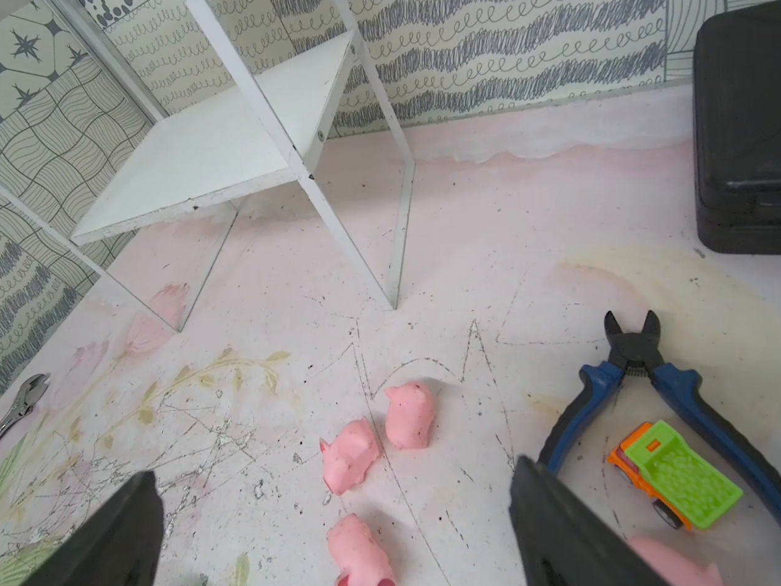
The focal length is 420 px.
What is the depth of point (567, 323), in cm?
29.6
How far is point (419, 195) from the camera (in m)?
0.462
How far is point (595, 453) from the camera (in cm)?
24.1
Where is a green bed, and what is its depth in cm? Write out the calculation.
Position in the image: (670, 476)
Edge pixels: (663, 495), (699, 455)
Span in pixels = sqrt((699 - 663)^2 + (495 - 455)^2) = 54 px
Actual span: about 2.5 cm
Depth = focal length * actual span / span in pixels = 420 * 2.5 / 54 = 19.4 cm
